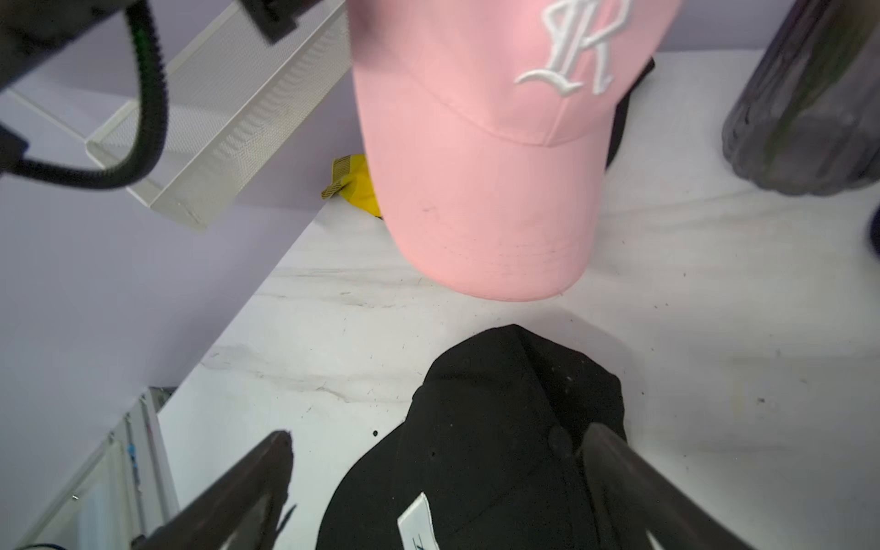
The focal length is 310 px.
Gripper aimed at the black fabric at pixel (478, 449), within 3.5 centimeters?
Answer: No.
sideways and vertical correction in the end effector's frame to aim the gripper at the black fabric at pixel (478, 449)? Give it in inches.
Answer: 0.9 inches right; 3.1 inches down.
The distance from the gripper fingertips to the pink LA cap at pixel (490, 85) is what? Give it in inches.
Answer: 4.3 inches.
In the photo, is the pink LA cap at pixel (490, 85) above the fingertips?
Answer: Yes.
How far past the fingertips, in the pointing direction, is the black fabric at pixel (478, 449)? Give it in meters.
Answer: 0.054 meters.
